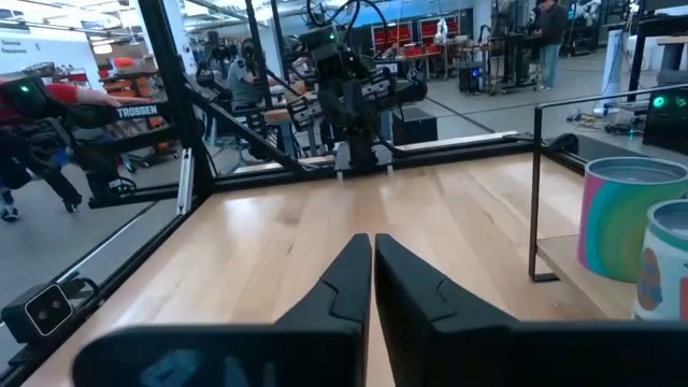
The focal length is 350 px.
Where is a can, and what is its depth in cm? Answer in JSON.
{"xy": [631, 183], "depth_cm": 24.8}
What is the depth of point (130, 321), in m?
0.40
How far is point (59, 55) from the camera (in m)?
3.62
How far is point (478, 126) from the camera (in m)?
4.01
